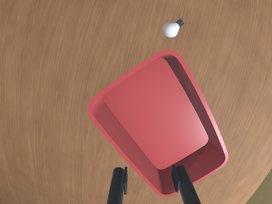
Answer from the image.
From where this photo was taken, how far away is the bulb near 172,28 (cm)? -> Roughly 21.6 cm
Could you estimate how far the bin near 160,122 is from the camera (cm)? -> Roughly 27.8 cm
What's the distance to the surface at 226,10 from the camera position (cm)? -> Roughly 22.6 cm
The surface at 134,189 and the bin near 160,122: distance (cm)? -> Roughly 18.7 cm
